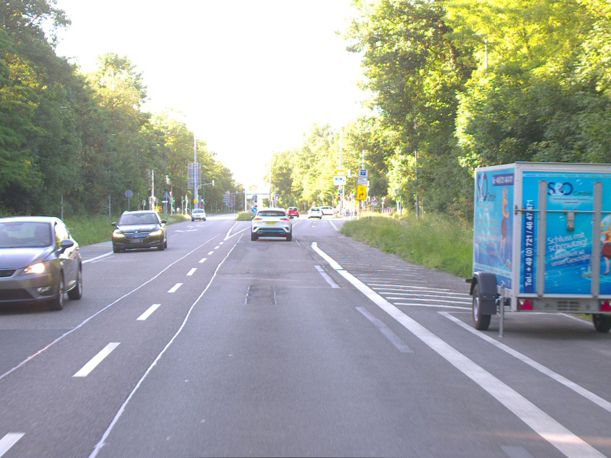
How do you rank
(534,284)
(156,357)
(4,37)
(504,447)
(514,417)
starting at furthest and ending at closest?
1. (4,37)
2. (534,284)
3. (156,357)
4. (514,417)
5. (504,447)

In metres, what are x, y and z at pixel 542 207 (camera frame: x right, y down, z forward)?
(2.80, -0.26, 15.52)

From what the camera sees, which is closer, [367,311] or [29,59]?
[367,311]

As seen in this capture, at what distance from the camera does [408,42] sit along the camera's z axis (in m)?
66.6

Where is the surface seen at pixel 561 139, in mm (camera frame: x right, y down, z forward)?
(8325, -2906, 42655)

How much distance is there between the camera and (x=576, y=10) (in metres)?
42.4

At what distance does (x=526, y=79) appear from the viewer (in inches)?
1768

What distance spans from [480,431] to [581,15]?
42.3 m

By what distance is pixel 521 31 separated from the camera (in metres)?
52.2

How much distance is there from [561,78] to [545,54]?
477cm

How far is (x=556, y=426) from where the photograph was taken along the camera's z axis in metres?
9.33

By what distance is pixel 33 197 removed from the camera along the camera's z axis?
259 ft

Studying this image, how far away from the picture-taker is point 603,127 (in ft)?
111

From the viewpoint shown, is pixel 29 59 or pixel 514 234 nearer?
pixel 514 234

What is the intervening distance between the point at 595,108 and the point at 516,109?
4.33m

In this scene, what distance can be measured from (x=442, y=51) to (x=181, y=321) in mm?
50569

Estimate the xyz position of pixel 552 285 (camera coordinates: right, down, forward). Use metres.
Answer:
(2.91, 0.66, 15.48)

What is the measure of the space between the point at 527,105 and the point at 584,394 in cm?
3324

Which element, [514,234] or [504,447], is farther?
[514,234]

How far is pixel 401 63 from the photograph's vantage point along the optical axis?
69.9 metres

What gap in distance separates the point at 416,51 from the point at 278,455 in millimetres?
59374

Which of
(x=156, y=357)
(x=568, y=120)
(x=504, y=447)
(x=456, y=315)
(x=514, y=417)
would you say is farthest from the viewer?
(x=568, y=120)

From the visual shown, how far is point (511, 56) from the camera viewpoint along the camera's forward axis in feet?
166
